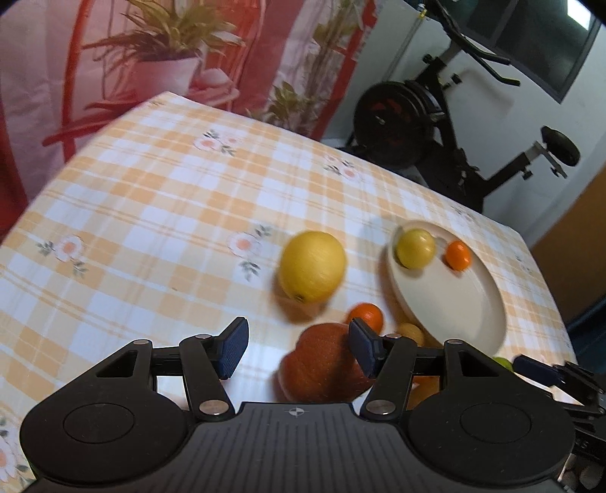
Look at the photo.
Operator: is the lemon over 20 mm wide
(yes/no)
Robot: Yes
Operator: I'd like to know the distance between the red apple seen at (322, 368) and the lemon seen at (313, 266).
Robot: They're about 86 mm apart.
Operator: Can you tell me which is farther away, the lemon or the red apple?
Robot: I'd go with the lemon.
